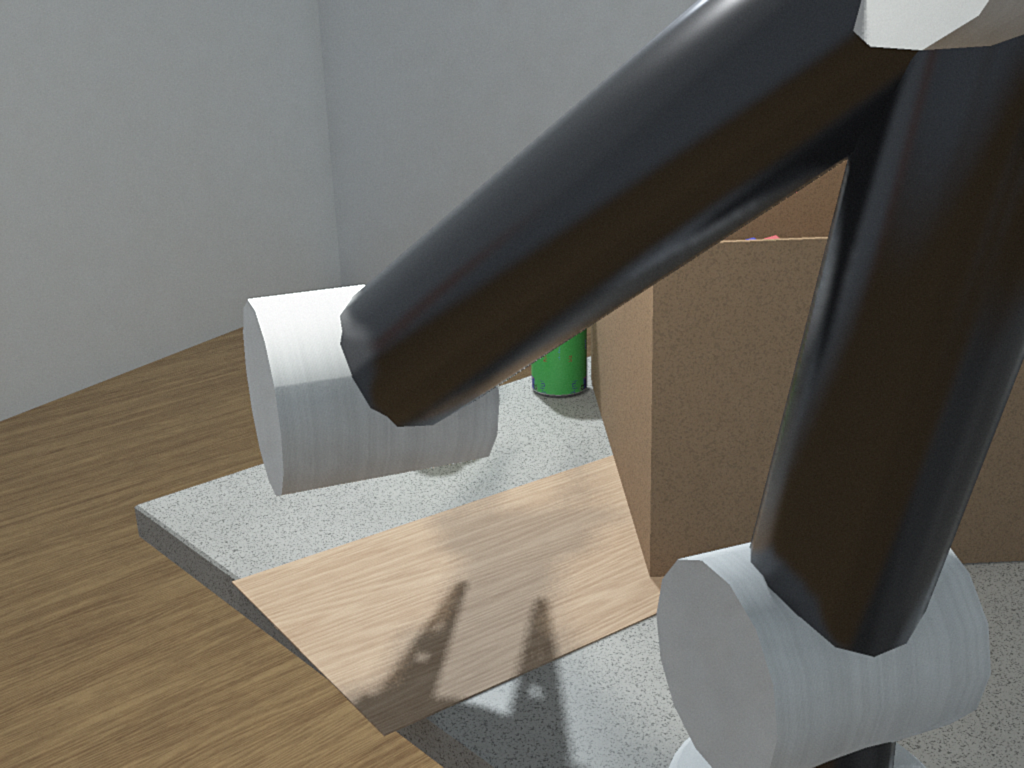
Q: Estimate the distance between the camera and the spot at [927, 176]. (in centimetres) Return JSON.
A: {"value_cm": 32}
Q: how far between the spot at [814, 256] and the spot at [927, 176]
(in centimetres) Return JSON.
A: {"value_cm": 35}
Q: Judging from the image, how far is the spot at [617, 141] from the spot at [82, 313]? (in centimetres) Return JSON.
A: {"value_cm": 360}
